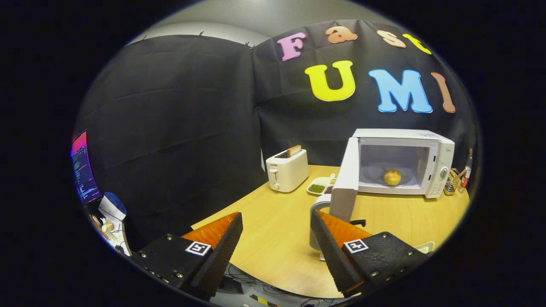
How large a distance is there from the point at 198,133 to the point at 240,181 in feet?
1.46

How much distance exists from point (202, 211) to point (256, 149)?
0.60m

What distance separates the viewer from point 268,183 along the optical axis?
0.70 metres

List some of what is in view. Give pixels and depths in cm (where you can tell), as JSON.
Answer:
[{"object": "white box-shaped microwave", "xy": [401, 162]}, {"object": "round golden bun", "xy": [392, 177], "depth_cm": 35.8}]

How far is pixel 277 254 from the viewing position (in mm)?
266

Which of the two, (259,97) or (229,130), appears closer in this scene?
(229,130)

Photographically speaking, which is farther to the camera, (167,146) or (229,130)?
(229,130)

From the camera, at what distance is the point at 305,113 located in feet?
2.69

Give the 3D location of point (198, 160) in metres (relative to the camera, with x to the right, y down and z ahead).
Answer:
(-0.428, 0.012, 0.680)

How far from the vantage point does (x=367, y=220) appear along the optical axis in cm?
30.2

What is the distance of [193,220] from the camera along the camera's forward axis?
637mm

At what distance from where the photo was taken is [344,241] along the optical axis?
0.08 m

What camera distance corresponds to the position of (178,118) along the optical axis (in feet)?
1.84

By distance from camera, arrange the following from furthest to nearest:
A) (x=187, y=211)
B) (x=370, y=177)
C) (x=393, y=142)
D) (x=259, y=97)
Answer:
(x=259, y=97) → (x=187, y=211) → (x=370, y=177) → (x=393, y=142)

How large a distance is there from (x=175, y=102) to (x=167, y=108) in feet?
0.19

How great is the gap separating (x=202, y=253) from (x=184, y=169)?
71.2cm

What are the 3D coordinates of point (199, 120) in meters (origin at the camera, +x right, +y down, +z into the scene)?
(-0.424, -0.245, 0.654)

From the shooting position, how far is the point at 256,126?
0.97m
